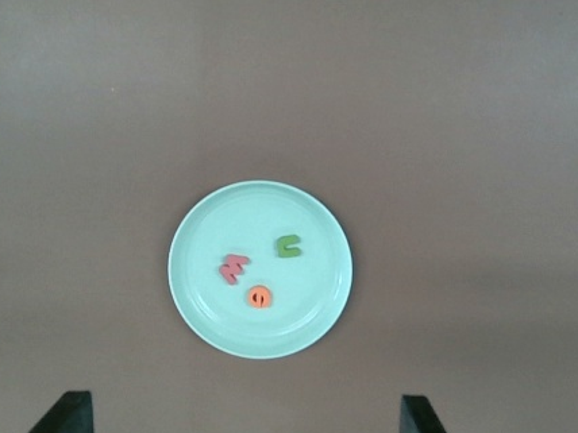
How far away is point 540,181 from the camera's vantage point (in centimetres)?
57.2

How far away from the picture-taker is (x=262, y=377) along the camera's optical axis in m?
0.608

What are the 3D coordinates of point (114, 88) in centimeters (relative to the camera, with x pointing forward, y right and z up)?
(55.8, -18.8, 13.8)

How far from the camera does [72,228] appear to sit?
1.910 feet

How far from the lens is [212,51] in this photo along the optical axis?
552 mm

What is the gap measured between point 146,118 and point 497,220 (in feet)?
1.315

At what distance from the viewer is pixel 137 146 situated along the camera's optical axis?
0.568 m

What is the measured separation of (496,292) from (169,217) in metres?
0.377

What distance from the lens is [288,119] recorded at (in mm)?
563

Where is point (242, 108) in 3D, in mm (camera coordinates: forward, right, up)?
(561, -50, 116)

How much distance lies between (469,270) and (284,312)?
0.213 meters

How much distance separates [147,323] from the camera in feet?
1.966

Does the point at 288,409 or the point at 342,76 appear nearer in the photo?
the point at 342,76

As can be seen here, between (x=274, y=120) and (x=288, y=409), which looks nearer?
(x=274, y=120)

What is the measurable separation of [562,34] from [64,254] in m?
0.592

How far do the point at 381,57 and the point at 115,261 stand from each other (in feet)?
1.207

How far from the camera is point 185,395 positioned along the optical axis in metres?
0.613

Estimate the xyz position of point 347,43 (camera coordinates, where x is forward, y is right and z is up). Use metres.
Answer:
(0.550, 0.062, 0.182)

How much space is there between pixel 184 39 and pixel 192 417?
16.96 inches

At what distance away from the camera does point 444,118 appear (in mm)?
562

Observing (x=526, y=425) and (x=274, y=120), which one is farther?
(x=526, y=425)
